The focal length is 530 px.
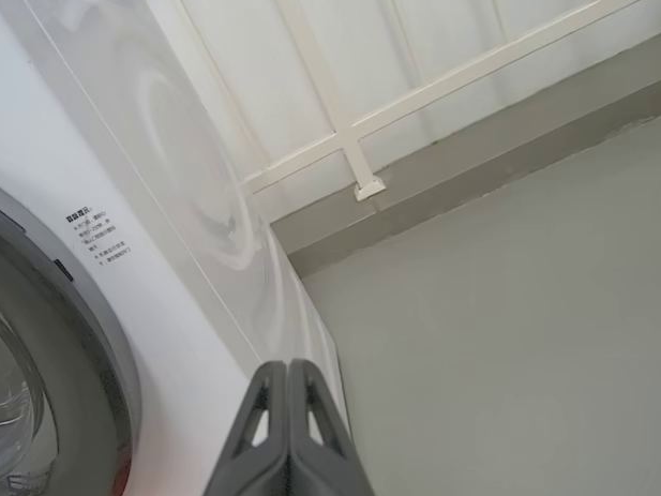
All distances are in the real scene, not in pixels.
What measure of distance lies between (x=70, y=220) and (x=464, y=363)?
25.20 inches

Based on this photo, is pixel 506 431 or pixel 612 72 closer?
pixel 506 431

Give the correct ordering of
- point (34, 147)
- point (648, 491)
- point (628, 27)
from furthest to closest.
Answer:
point (628, 27), point (648, 491), point (34, 147)

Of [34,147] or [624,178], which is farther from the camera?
[624,178]

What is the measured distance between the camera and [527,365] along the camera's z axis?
783mm

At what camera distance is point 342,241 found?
133.5 centimetres

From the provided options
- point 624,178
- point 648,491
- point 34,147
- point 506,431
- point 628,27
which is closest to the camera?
point 34,147

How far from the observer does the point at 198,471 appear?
504 millimetres

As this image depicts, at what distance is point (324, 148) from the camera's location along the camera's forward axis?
137.4 cm

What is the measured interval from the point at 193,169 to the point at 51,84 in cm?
24.2

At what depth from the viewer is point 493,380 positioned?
78.2 centimetres

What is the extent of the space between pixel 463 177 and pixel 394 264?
25.7 centimetres

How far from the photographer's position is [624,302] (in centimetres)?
81.4

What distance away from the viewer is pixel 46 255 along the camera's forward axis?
0.379 meters

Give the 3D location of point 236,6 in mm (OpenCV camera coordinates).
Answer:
(-237, -578, 1356)

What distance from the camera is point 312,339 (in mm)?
815

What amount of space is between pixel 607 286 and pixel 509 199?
0.416 meters

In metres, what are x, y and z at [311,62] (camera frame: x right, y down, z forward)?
(-0.055, -0.428, 1.313)

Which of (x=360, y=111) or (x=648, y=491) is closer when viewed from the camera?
(x=648, y=491)

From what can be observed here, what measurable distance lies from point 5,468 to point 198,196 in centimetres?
35.8

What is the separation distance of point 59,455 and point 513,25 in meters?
1.321

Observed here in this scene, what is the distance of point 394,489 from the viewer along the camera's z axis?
2.216 feet

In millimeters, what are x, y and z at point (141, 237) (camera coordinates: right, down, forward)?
(-148, -10, 404)
